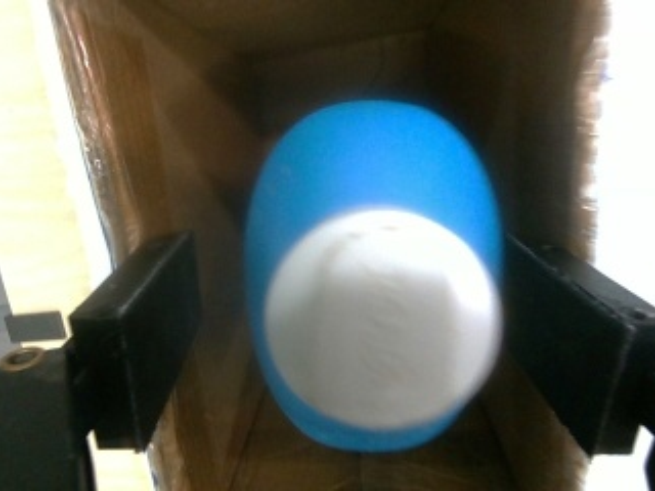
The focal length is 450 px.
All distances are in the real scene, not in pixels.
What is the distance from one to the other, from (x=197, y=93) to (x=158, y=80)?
0.097 ft

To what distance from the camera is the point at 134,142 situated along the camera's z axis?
0.331 ft

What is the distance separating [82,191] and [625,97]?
1.007 feet

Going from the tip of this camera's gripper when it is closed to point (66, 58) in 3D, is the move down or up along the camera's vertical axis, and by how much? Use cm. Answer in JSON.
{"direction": "up", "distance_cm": 4.4}

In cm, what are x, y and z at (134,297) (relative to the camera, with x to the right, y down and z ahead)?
(-3.1, 0.8, 7.0)

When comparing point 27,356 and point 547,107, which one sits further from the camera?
point 547,107

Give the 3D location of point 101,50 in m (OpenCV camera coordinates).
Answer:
(-0.047, -0.041, 0.089)

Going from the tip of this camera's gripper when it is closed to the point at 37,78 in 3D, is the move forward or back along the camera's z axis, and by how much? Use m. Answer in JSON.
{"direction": "forward", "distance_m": 0.154}

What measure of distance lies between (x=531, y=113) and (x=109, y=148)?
0.097 m

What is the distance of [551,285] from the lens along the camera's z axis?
0.081m

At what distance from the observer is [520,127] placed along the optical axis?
4.57 inches

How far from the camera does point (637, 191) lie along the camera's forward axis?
238mm

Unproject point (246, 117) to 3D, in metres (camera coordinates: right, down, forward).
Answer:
(-0.038, -0.060, 0.206)

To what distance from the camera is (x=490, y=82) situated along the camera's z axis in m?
0.137

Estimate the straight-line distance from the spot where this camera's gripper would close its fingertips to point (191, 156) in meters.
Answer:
0.062

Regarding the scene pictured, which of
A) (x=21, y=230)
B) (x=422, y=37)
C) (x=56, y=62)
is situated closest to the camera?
(x=422, y=37)

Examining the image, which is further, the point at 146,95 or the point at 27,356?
the point at 146,95

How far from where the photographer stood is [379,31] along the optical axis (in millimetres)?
216

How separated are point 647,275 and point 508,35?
0.191m

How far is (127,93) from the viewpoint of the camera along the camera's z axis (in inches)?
3.91

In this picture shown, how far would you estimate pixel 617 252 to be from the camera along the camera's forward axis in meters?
0.245

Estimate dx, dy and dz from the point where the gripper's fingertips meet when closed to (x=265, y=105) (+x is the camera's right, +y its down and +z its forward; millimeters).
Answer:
(-37, -84, 126)

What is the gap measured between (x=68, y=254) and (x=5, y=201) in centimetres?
5.6

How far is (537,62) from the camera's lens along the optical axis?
104 millimetres

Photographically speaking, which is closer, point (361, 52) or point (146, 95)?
point (146, 95)

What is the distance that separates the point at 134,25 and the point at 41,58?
202 mm

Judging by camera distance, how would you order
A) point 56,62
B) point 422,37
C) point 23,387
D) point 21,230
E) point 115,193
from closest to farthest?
1. point 23,387
2. point 115,193
3. point 422,37
4. point 56,62
5. point 21,230
